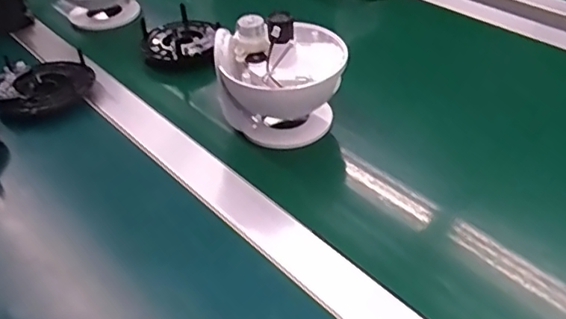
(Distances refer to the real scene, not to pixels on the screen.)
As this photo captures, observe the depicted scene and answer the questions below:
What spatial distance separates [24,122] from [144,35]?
181 millimetres

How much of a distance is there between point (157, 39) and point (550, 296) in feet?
1.687

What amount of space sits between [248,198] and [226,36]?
6.65 inches

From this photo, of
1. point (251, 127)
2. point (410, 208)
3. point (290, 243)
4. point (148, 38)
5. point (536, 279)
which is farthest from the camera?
point (148, 38)

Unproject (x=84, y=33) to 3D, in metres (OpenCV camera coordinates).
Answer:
(-0.262, -0.167, 0.750)

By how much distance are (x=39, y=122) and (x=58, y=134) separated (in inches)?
0.83

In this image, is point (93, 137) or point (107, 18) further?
point (107, 18)

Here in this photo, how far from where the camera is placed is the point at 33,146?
1.866 feet

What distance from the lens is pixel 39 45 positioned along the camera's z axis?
2.663 feet

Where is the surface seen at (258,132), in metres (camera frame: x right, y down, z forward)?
(-0.023, -0.026, 0.547)

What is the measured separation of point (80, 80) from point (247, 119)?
19.8cm

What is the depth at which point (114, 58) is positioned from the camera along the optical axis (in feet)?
2.392

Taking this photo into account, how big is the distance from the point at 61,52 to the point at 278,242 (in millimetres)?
483

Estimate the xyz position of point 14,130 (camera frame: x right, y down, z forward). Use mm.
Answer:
(-268, -29, 573)

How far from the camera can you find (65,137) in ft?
1.917

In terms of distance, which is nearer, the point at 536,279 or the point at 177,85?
the point at 536,279

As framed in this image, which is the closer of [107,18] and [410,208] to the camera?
[410,208]

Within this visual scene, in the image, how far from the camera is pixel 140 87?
794 mm

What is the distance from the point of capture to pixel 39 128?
1.890 ft

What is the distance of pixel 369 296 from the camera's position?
64.7cm

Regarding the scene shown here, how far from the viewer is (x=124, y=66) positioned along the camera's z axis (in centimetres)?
74.7

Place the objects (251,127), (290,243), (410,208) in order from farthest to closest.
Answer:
(290,243)
(251,127)
(410,208)

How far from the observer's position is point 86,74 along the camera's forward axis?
613mm
